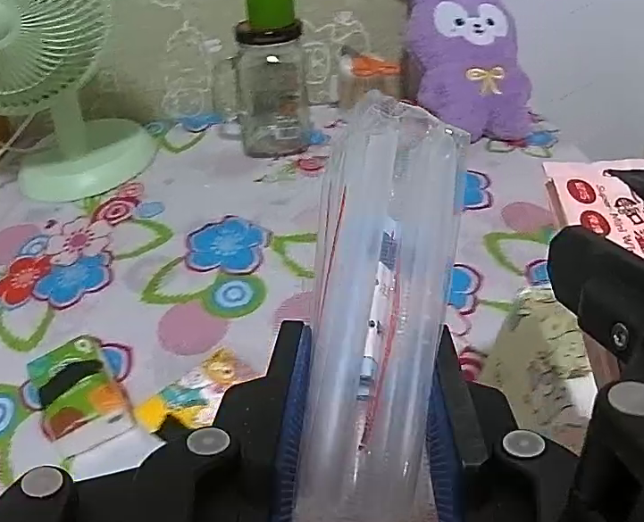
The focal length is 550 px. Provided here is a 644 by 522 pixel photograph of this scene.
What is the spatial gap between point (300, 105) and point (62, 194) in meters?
0.270

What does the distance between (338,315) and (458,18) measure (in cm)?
55.6

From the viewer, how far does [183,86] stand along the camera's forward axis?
66.0cm

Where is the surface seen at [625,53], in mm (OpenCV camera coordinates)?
(456, -302, 692)

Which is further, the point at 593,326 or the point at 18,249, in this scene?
the point at 18,249

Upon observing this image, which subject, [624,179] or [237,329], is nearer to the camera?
[624,179]

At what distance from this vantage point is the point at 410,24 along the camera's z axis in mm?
594

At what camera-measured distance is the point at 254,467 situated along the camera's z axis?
0.257ft

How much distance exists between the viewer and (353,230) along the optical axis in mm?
115

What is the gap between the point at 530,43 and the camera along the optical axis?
67.1 cm

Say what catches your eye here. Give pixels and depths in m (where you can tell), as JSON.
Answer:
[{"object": "flowered tablecloth", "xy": [104, 269], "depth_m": 0.442}, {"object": "transparent tube-shaped pack", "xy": [389, 287]}, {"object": "yellow packet", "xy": [193, 390], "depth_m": 0.313}, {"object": "small green-and-orange carton", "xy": [81, 390], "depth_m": 0.308}]

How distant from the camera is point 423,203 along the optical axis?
0.120 m

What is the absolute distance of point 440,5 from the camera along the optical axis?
57.0 centimetres

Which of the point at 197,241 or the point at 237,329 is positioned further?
the point at 197,241

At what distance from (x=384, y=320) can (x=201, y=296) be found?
32.4 cm

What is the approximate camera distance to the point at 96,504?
74 mm

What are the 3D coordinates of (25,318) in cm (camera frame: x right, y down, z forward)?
(-23.8, 5.1, 39.5)

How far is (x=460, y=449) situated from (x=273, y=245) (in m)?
0.387
